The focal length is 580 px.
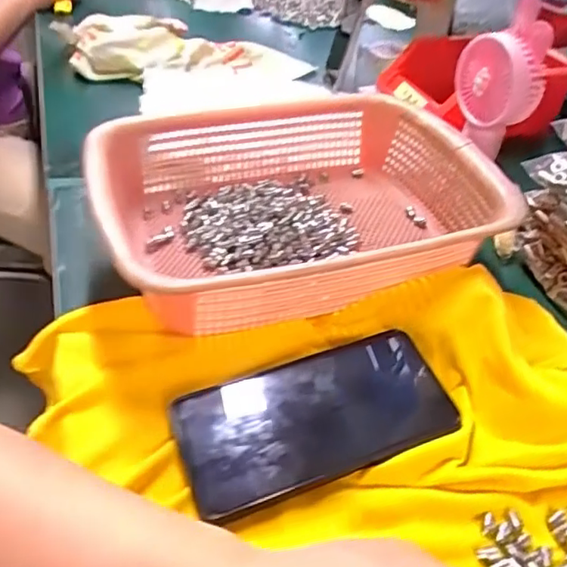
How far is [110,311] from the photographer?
40.1cm

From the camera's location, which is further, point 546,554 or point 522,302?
point 522,302

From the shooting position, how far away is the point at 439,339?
38.1cm

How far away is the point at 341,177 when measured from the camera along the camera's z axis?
55.5 centimetres

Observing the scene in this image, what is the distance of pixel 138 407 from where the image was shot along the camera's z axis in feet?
1.15

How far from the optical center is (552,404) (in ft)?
1.17

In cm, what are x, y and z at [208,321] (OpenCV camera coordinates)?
(-4.9, 2.5, 37.7)

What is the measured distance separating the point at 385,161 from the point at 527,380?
0.26 m

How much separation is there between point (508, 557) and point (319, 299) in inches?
7.22

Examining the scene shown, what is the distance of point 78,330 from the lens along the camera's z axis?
39.2cm

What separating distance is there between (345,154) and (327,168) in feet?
0.07

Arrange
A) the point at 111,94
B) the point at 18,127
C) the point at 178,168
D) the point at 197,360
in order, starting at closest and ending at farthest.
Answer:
the point at 197,360, the point at 178,168, the point at 111,94, the point at 18,127

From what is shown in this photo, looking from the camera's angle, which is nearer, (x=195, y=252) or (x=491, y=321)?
(x=491, y=321)

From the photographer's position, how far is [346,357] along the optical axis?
36.8 centimetres

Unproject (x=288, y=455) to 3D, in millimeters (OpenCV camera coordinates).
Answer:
(3, 97, 328)

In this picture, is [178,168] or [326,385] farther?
[178,168]

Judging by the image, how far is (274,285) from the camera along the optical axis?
362mm

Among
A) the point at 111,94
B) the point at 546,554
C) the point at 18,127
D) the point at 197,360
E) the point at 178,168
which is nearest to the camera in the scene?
the point at 546,554

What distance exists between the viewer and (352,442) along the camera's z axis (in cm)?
33.5

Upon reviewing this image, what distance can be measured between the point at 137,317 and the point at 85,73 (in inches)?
17.31

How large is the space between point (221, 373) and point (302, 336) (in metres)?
0.06

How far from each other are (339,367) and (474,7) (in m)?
0.59

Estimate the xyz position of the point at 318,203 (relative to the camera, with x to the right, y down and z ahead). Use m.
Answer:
(0.030, -0.069, 0.506)
